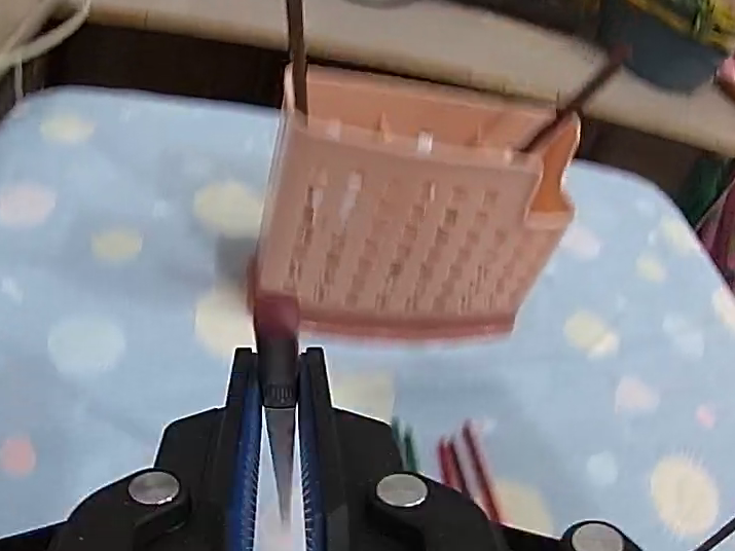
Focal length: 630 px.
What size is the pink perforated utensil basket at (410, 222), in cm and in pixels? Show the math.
Actual size: about 15.9 cm
Opposite edges: (396, 338), (440, 88)
Size in the image = sqrt((440 - 396)^2 + (338 - 88)^2) = 254 px
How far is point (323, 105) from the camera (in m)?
0.360
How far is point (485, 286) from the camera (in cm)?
37.9
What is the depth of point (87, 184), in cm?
46.3
